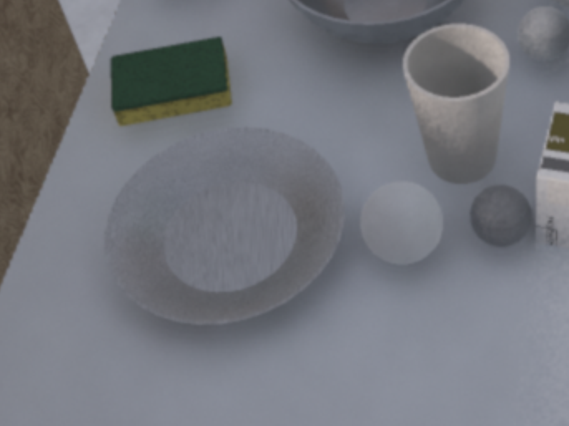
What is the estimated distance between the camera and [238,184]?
862 millimetres

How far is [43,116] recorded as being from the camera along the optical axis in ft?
4.911

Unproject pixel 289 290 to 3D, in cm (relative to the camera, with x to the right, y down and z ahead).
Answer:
(0.4, 5.2, 77.8)

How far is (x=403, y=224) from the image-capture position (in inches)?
29.86

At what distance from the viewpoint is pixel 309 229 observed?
82.1cm

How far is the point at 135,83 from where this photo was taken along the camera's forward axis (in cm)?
91.4

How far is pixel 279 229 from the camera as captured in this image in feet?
2.726

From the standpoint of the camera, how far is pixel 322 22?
882 mm

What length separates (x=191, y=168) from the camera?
0.867m

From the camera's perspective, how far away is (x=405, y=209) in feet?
2.493

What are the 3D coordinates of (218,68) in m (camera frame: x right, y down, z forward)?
(-0.052, -0.114, 0.910)
